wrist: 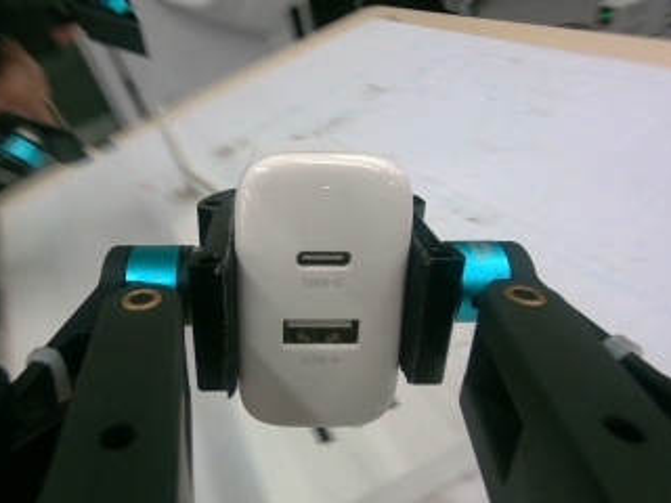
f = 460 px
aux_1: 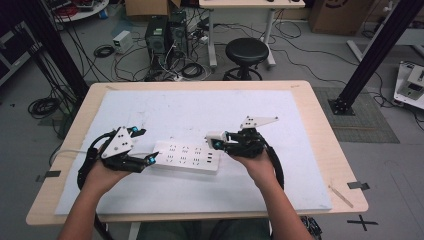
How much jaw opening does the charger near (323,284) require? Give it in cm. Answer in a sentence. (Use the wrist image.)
The width of the charger near (323,284) is 3.3 cm.
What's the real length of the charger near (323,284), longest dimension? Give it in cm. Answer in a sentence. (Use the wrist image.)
From one end to the other, the charger near (323,284) is roughly 5.8 cm.
